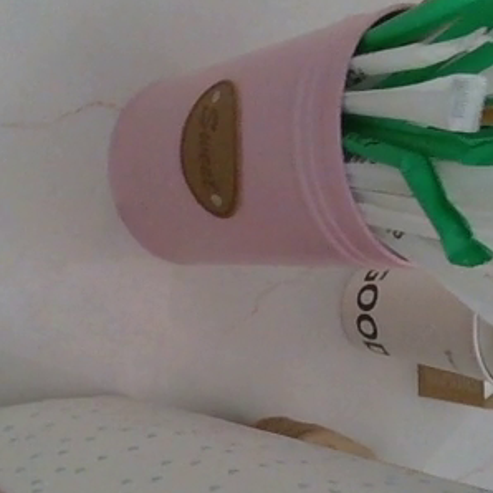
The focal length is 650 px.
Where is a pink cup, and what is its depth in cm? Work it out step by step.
Position in the image: (227, 151)
Edge pixels: (251, 53), (258, 263)
Span in pixels = sqrt((258 - 251)^2 + (263 - 53)^2) = 210 px
Real span: about 9.2 cm
Depth = focal length * real span / span in pixels = 650 * 9.2 / 210 = 28.5 cm
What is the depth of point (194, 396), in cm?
38.4
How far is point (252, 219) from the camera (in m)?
0.27
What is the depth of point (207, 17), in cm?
38.0
